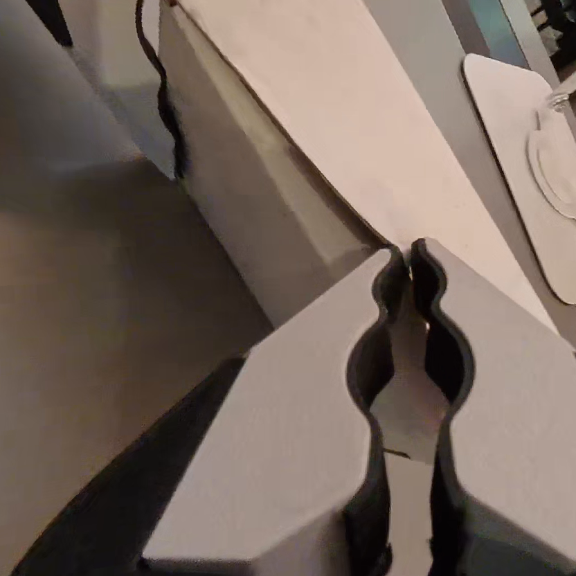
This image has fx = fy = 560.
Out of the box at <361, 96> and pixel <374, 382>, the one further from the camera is the box at <361, 96>.
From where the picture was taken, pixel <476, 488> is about 0.07 m away.
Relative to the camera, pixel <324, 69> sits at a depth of 0.16 m.
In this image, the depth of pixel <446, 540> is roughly 0.25 m.
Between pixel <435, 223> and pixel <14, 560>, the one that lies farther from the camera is pixel <14, 560>.
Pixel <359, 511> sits 0.07 m from the camera.
